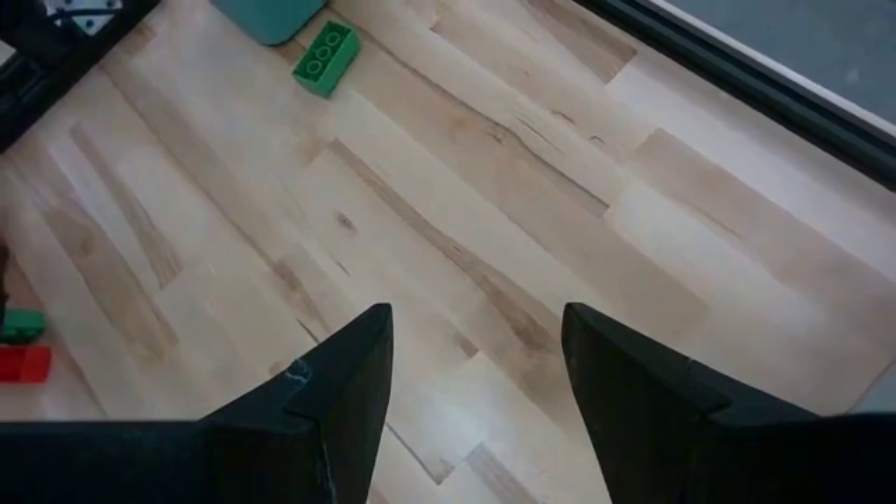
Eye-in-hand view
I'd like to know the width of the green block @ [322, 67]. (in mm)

40

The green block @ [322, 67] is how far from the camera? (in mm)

408

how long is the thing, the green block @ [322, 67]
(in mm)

71

